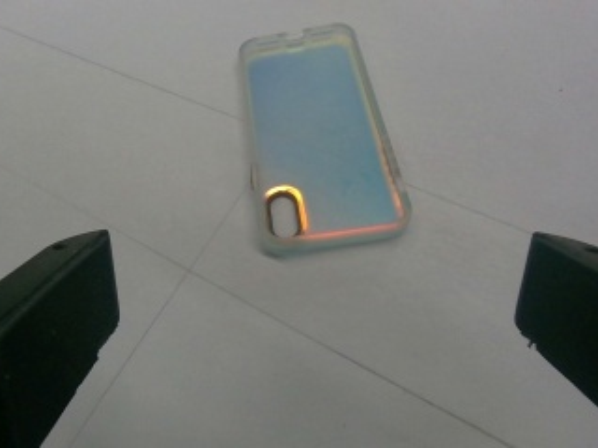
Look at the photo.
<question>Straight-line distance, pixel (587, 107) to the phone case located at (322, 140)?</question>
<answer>roughly 14.7 cm</answer>
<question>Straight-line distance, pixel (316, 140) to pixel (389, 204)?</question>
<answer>roughly 5.6 cm</answer>
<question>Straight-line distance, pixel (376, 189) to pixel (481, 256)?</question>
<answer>roughly 5.9 cm</answer>
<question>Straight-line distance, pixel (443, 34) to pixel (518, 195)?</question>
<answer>roughly 12.1 cm</answer>
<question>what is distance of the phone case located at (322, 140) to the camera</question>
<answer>23.0 cm from the camera.</answer>
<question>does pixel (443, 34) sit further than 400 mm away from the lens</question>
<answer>Nope</answer>
